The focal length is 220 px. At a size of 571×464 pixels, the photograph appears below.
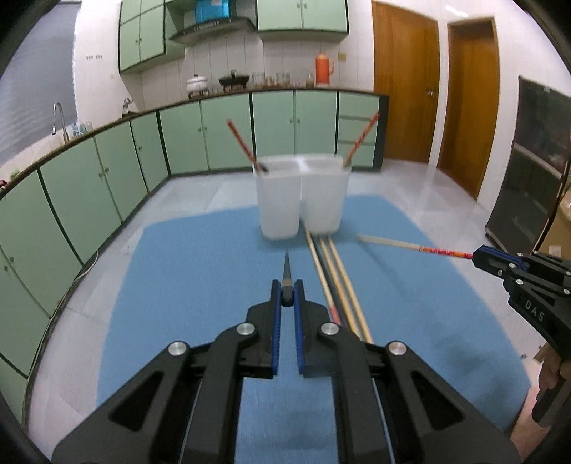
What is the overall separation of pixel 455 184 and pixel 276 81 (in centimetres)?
212.8

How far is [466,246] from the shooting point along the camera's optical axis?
3.468 feet

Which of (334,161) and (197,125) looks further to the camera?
(197,125)

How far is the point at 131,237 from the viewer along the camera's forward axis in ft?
3.945

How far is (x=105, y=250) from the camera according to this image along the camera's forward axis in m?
1.100

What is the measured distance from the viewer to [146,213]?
4.764 ft

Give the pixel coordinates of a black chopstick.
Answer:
(286, 268)

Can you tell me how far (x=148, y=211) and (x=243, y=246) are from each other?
1543 mm

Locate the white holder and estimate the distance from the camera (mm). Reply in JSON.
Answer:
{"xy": [302, 196], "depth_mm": 334}

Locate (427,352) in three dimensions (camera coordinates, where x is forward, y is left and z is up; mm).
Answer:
(190, -162, -138)

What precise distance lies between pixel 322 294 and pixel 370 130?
185.3cm

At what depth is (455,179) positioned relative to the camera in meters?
1.943

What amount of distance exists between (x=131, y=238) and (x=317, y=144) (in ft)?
5.408

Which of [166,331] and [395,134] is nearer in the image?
[166,331]

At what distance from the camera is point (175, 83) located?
1.817 meters

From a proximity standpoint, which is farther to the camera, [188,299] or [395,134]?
[395,134]

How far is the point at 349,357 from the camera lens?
0.062 m

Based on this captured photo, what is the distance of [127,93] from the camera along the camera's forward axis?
1.532 metres

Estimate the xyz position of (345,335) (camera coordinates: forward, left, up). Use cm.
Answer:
(7.4, -2.2, -3.8)
